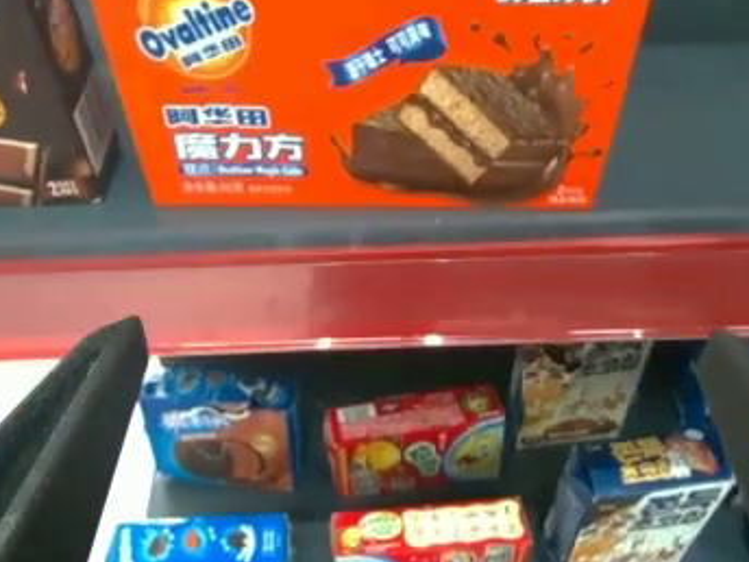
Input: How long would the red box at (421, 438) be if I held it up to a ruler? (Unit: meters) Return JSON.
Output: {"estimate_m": 0.144}
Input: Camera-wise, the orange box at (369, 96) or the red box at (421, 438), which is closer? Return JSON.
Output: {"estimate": "orange box"}
